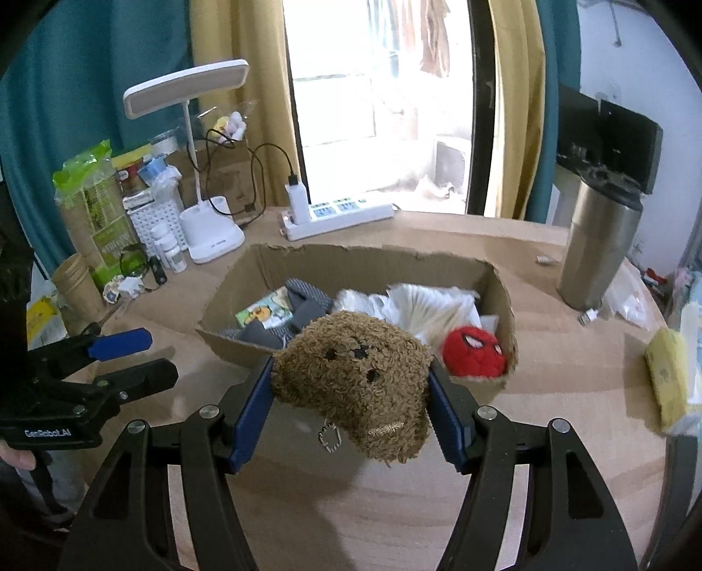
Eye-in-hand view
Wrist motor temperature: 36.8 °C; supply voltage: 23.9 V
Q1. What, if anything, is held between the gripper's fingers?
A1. The gripper is holding a fluffy brown plush toy with a small chain hanging from it.

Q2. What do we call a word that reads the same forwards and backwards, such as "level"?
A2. It is called a palindrome.

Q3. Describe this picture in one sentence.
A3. A robot's gripper is at work over a wooden table cluttered with household items, with curtains and a bright glass door behind it.

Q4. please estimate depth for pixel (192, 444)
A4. 5.8 cm

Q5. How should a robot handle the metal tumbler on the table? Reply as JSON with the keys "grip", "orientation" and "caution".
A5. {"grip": "firm, around the sides of the body", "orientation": "keep upright", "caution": "it may contain liquid, so move it slowly"}

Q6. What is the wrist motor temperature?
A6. The wrist motor temperature is 36.8 °C.

